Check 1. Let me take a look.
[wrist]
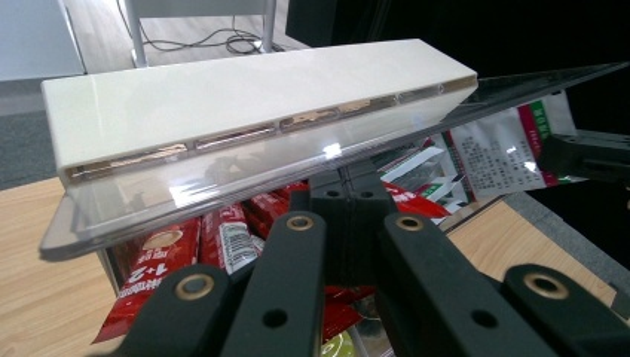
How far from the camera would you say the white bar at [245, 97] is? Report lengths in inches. 6.7 in
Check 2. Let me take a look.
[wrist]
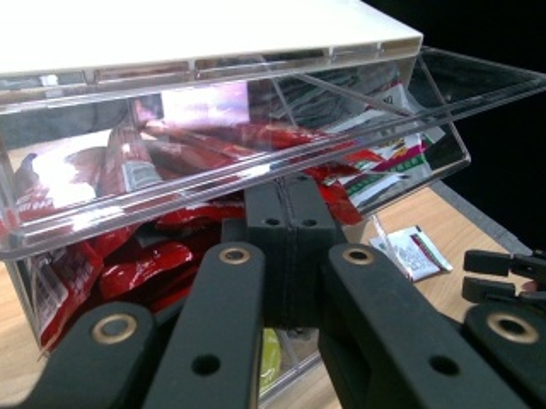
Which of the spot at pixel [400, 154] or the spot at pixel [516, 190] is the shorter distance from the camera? The spot at pixel [400, 154]
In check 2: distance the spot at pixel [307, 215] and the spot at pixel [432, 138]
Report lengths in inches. 7.8 in
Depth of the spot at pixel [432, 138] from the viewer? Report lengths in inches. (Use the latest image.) 10.1 in
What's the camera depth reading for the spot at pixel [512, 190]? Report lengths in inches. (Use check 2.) 52.1 in
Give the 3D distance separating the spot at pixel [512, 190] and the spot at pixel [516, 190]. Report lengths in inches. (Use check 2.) 0.4 in
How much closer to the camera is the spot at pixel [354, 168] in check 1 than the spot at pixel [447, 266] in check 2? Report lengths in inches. 14.6 in
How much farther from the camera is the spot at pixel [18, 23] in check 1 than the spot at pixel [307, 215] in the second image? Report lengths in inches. 46.8 in
